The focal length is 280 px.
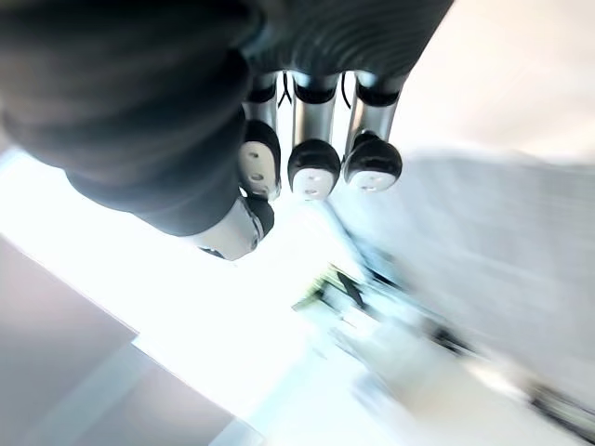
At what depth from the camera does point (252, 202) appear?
0.154m

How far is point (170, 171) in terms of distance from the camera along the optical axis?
2.54 inches

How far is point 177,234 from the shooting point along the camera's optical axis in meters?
0.094

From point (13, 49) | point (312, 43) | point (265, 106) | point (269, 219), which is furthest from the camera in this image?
point (269, 219)

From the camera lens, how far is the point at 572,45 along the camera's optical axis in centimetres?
23.3

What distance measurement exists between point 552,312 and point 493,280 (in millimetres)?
213

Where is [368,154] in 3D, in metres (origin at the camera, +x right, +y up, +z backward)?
(0.035, 0.036, -0.126)

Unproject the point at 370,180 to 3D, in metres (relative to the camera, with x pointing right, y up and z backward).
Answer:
(0.039, 0.025, -0.134)

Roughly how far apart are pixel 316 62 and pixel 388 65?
21 mm

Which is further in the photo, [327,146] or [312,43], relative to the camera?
[327,146]

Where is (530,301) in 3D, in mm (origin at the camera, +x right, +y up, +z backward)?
(917, -259, -1062)

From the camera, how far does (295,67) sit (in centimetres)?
7.3

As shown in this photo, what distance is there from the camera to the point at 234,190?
3.62 inches

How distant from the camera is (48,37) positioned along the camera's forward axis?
0.039 meters

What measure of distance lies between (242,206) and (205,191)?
1.23 inches

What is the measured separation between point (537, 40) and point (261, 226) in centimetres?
30.9

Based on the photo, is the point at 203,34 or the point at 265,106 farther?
the point at 265,106

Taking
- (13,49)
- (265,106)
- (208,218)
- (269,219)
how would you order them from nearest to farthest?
1. (13,49)
2. (208,218)
3. (265,106)
4. (269,219)

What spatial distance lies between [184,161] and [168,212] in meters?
0.023

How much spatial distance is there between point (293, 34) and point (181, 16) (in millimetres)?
28

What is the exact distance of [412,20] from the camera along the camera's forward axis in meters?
0.066

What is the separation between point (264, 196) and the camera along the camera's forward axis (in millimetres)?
155
